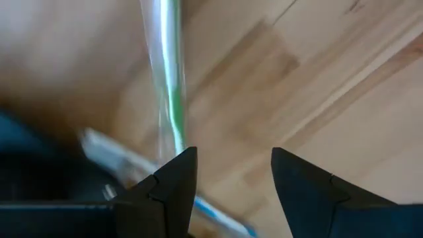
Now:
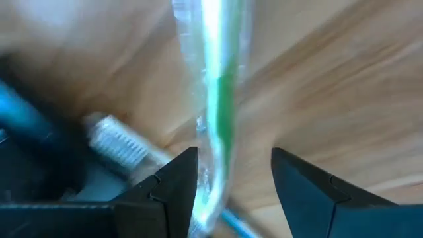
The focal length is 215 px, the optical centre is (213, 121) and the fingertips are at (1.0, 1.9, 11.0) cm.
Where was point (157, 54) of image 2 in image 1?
[131, 80]
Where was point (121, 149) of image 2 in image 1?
[106, 155]
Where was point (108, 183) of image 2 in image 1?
[96, 182]
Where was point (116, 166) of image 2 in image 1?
[104, 168]
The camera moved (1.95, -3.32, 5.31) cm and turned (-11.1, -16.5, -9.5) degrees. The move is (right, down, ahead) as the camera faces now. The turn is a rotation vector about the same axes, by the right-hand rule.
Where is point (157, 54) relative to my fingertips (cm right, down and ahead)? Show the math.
Match in image 1: (131, 80)
Lens distortion: small
Corrected for the turn = (131, 80) rotated by (11.1, 16.5, 9.5) degrees = (205, 30)
Parallax in x = 205 - 157 = 48 px
Pixels from centre = 205 - 213 = -8 px
Depth = (focal length × move right - pixels from centre × move ahead) / parallax = (215 × 1.95 - (-8) × 5.31) / 48 = (419.25 - (-42.48)) / 48 = 461.73 / 48 = 9.6 cm
Right of the camera = (x - centre x) × depth / focal length = (157 - 213) × 9.6 / 215 = -2.5 cm
Down from the camera = (y - centre y) × depth / focal length = (54 - 121) × 9.6 / 215 = -3.0 cm
Offset = (right, down, depth) - fingertips = (-2.5, -3.0, 9.6) - (1.0, 1.9, 11.0) = (-3.5, -4.9, -1.4) cm
If I closed now, would that point be between the fingertips? no
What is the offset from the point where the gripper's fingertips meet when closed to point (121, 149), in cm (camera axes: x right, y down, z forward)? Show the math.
Match in image 1: (106, 155)
Lens distortion: small
Corrected for the turn = (106, 155) rotated by (11.1, 16.5, 9.5) degrees = (175, 100)
Parallax in x = 175 - 121 = 54 px
Pixels from centre = 175 - 213 = -38 px
Depth = (focal length × move right - pixels from centre × move ahead) / parallax = (215 × 1.95 - (-38) × 5.31) / 54 = (419.25 - (-201.78)) / 54 = 621.03 / 54 = 11.5 cm
Right of the camera = (x - centre x) × depth / focal length = (121 - 213) × 11.5 / 215 = -4.9 cm
Down from the camera = (y - centre y) × depth / focal length = (149 - 121) × 11.5 / 215 = 1.5 cm
Offset = (right, down, depth) - fingertips = (-4.9, 1.5, 11.5) - (1.0, 1.9, 11.0) = (-5.9, -0.4, 0.5) cm
If I closed now, would that point be between the fingertips? no
